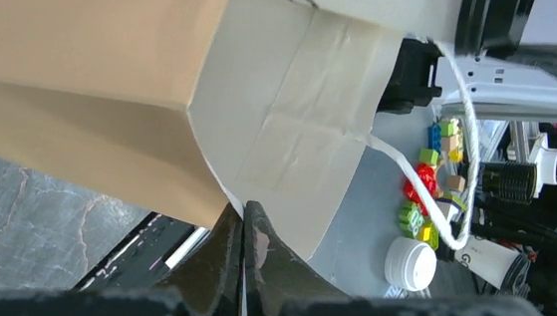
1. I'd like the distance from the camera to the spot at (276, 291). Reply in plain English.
I'd estimate 7.4 cm.
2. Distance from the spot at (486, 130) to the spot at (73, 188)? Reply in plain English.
102.9 cm or so.
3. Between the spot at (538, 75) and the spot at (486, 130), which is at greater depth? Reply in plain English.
The more distant is the spot at (486, 130).
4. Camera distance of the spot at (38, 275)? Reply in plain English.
34.8 cm, roughly.
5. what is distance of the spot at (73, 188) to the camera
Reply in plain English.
36.3 cm.
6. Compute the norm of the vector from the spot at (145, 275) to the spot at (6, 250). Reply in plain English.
Looks like 13.7 cm.
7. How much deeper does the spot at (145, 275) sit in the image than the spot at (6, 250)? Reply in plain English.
The spot at (145, 275) is farther by 10.0 cm.
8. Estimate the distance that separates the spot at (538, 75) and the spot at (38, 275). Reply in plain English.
Straight line: 53.5 cm.
